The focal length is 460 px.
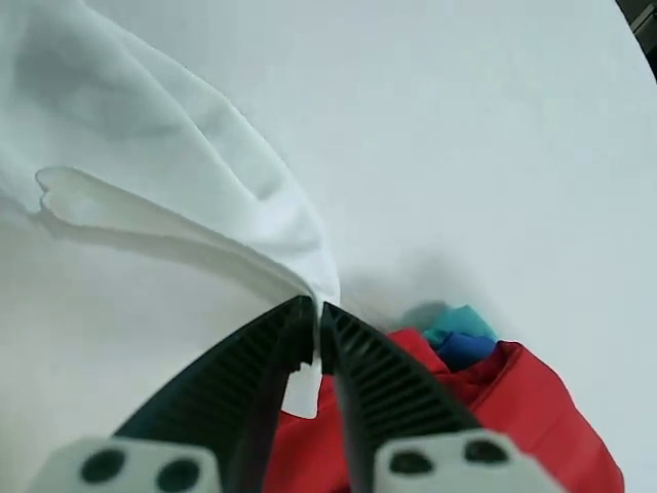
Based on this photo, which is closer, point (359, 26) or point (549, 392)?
point (549, 392)

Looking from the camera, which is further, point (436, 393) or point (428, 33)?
point (428, 33)

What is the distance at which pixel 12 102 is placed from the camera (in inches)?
8.08

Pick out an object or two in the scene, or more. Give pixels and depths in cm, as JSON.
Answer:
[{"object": "white shirt", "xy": [195, 164], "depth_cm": 22.5}, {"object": "red shirt", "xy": [539, 413], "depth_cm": 22.0}]

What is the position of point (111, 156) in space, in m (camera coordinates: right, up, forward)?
(-0.106, 0.042, 0.217)

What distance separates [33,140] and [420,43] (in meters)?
0.215

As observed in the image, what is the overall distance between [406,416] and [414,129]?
0.725ft

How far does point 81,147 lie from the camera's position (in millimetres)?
213

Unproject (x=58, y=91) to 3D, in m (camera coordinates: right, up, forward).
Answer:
(-0.127, 0.070, 0.210)

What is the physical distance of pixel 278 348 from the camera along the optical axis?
0.364ft

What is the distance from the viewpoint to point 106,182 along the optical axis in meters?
0.216

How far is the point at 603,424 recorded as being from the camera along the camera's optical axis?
0.337 meters

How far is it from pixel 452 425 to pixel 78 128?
20.8 centimetres

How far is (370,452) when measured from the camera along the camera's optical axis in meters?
0.081

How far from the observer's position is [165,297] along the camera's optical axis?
0.231 m

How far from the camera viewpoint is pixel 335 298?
261mm

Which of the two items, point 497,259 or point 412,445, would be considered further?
point 497,259

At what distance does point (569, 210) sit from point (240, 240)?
0.231 metres
